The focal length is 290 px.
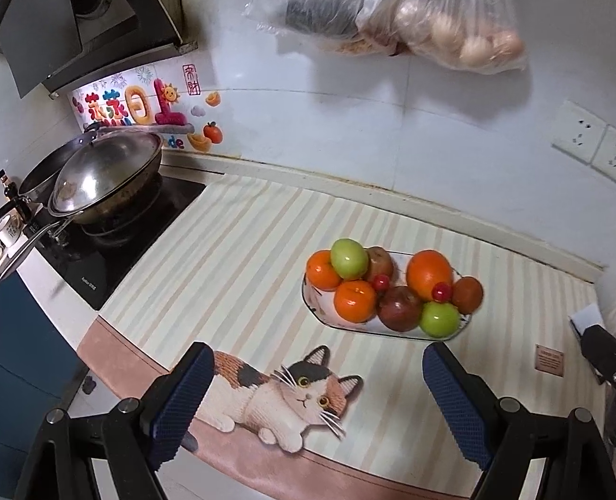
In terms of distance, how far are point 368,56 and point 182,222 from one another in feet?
1.665

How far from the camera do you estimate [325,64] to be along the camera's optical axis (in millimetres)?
431

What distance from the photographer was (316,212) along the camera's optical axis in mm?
608

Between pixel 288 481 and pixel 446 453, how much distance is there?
0.216 m

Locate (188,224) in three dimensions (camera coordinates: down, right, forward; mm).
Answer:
(-57, -264, 608)

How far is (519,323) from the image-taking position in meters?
0.403

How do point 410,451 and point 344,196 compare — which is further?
point 344,196

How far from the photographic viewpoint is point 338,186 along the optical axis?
0.614 metres

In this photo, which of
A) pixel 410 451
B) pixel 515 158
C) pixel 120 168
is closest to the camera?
pixel 410 451

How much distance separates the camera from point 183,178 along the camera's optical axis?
28.83 inches

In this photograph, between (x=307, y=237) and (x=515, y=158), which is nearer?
(x=515, y=158)

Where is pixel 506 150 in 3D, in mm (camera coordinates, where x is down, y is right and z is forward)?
(-174, 336, 393)

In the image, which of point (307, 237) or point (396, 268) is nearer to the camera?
point (396, 268)

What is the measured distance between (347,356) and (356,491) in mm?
199

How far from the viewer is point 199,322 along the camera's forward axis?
0.451 m

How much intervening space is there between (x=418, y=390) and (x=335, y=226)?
1.130 feet

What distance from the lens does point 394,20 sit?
0.261 m

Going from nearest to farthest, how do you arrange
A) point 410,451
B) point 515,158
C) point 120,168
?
point 410,451 → point 515,158 → point 120,168

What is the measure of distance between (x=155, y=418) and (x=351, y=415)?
34.3 centimetres

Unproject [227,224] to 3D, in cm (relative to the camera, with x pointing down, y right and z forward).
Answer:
(-5.4, -16.9, 59.7)

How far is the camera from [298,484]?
0.282m

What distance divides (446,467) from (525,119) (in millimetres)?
534

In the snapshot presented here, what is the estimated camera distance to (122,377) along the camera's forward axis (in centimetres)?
38.1
